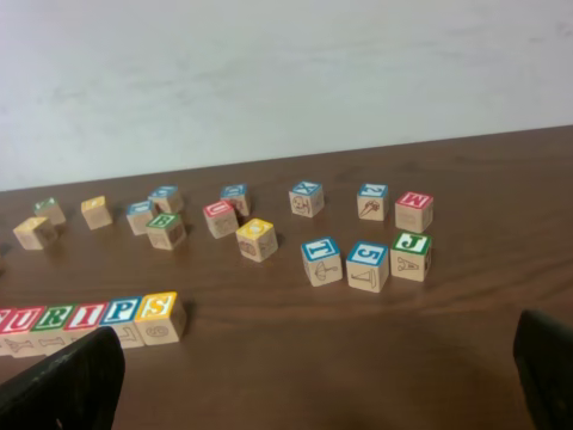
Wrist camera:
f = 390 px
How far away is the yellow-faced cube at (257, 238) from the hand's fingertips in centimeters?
30 centimeters
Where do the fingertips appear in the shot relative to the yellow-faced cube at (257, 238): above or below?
Below
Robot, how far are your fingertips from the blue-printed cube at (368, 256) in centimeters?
25 centimeters
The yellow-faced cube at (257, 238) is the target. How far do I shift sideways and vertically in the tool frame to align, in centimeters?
Left by 5 centimeters, then down by 11 centimeters
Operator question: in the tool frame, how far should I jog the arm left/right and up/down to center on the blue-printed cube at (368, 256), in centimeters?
Right by 5 centimeters, then down by 10 centimeters
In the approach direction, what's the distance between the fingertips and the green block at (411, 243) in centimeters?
23 centimeters
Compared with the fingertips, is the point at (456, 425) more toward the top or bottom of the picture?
Bottom
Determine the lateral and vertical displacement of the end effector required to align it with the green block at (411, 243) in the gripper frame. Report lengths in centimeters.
Right by 9 centimeters, then down by 10 centimeters
